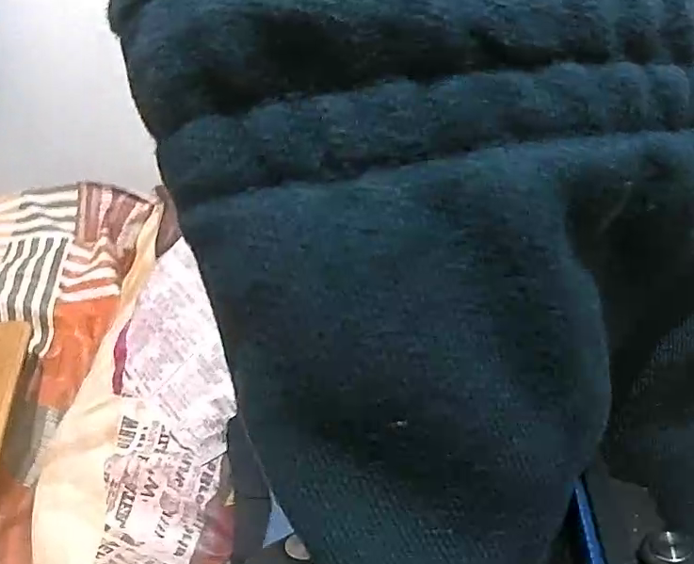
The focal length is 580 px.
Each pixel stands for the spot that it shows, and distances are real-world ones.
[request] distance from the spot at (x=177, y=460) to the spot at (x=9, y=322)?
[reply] ~31.5 centimetres
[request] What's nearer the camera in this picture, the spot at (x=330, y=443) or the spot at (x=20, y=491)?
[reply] the spot at (x=330, y=443)
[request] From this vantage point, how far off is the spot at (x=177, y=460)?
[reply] ~42.7 centimetres
